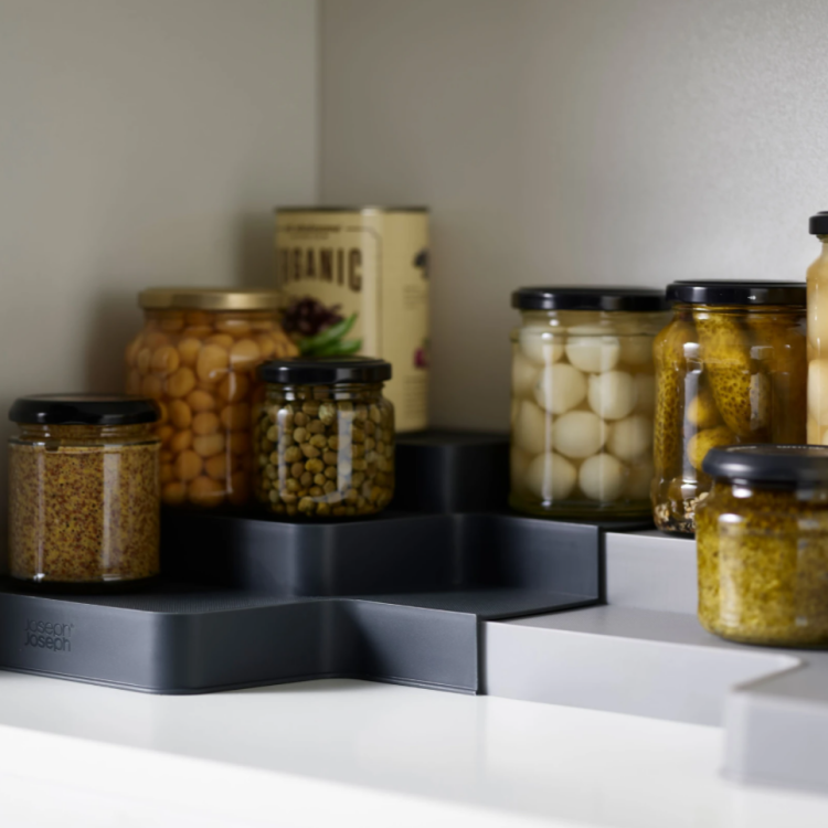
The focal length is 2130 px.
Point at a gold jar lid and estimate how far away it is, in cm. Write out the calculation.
Location: (209, 298)
Endpoints: (138, 298), (280, 299)
Size in pixels = √((280 - 138)² + (299 - 298)²) = 142 px
Physical size ≈ 6.8 cm
Depth = focal length × physical size / size in pixels = 2130 × 6.8 / 142 = 102.0 cm
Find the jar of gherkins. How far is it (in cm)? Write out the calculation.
Location: (723, 383)
Endpoints: (664, 529), (767, 282)
Size in pixels = √((767 - 664)² + (529 - 282)²) = 268 px
Physical size ≈ 11.7 cm
Depth = focal length × physical size / size in pixels = 2130 × 11.7 / 268 = 93.0 cm
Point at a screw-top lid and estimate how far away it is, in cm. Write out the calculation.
Location: (588, 298)
Endpoints: (512, 298), (665, 300)
Size in pixels = √((665 - 512)² + (300 - 298)²) = 153 px
Physical size ≈ 7.0 cm
Depth = focal length × physical size / size in pixels = 2130 × 7.0 / 153 = 97.5 cm
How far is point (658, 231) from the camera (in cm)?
105.2
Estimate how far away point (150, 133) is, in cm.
106.4
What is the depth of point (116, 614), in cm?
91.1
